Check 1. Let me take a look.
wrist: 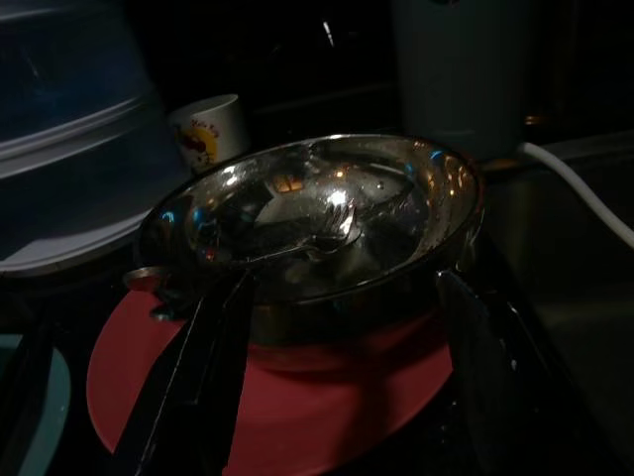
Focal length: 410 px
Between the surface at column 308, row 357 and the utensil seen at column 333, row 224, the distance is 8.7 centimetres.
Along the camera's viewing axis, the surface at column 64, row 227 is 40.0 centimetres out.
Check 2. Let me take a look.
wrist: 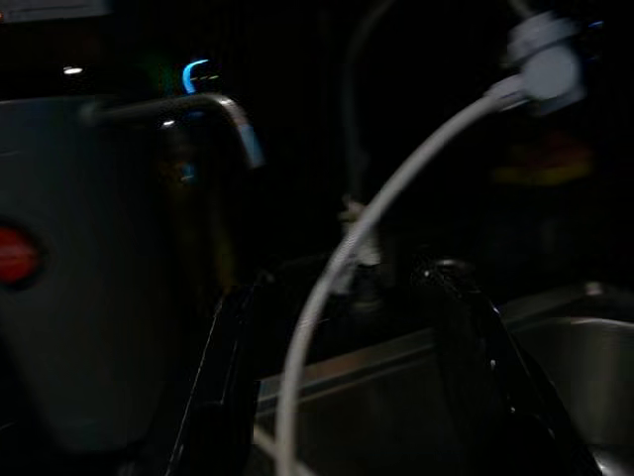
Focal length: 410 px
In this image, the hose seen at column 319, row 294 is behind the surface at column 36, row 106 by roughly 5.8 centimetres.
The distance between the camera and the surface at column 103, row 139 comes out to 24.8 centimetres.
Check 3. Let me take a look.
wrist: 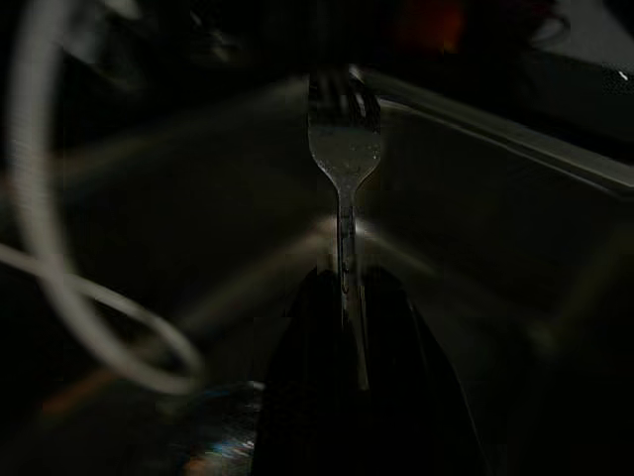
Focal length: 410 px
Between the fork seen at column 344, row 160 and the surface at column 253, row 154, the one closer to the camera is the fork seen at column 344, row 160.
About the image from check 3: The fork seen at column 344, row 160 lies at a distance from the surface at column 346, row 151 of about 0.3 centimetres.
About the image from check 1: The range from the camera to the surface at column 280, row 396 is 18.9 centimetres.
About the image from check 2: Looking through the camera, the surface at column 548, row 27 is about 26.1 centimetres away.
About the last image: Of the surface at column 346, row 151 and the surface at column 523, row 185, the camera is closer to the surface at column 346, row 151.
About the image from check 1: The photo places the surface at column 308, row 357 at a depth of 15.7 centimetres.
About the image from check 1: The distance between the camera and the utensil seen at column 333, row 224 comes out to 22.5 centimetres.
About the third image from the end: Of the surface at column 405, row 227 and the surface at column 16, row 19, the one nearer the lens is the surface at column 405, row 227.
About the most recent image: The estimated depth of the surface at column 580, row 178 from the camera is 36.4 centimetres.
